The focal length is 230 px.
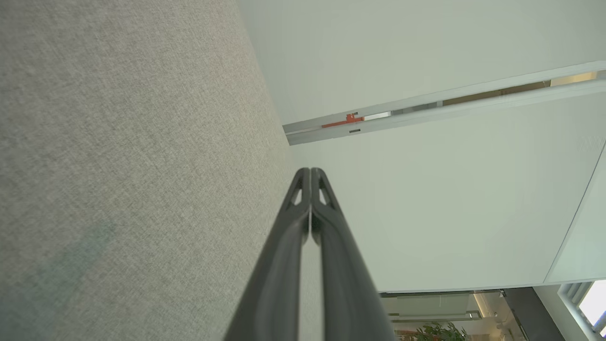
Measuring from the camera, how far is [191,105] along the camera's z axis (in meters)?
0.20

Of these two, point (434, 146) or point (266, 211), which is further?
point (434, 146)

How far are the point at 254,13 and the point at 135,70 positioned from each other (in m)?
0.56

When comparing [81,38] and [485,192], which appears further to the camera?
[485,192]

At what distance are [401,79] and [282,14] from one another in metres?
0.37

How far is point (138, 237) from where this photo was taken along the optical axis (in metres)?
0.14

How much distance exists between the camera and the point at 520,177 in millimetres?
729

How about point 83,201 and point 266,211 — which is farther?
point 266,211

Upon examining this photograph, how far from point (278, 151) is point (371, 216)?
2.144 ft

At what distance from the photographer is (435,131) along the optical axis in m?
0.70

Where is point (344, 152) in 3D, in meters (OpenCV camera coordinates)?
(0.146, -0.035, 0.779)

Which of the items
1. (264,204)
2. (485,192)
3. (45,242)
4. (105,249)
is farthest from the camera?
(485,192)

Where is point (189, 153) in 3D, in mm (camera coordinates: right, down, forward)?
(-94, -8, 192)

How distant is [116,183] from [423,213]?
0.94 metres

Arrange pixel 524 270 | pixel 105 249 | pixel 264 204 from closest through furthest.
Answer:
pixel 105 249, pixel 264 204, pixel 524 270

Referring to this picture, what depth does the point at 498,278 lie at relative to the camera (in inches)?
38.82

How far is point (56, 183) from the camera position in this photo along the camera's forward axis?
0.357 ft

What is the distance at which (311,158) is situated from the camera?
2.663ft

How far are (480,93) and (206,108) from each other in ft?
2.41

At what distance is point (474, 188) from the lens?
773 mm

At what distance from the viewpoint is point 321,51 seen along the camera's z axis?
637 mm

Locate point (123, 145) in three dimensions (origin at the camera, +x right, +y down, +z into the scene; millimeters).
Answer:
(-112, -11, 142)

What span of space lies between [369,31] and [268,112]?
1.360 ft
